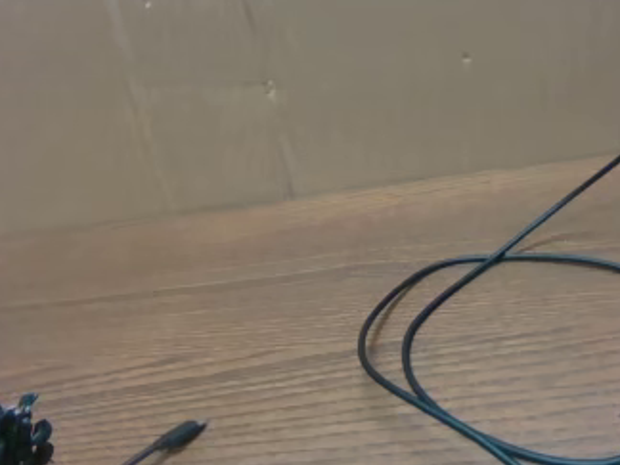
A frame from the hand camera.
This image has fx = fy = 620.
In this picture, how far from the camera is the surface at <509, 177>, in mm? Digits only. 589
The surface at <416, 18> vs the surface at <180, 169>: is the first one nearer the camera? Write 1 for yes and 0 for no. 1
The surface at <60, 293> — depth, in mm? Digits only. 590
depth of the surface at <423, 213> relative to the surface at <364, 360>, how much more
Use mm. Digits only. 165
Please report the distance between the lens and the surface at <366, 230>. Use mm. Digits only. 561
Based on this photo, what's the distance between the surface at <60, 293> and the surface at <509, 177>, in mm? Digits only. 439
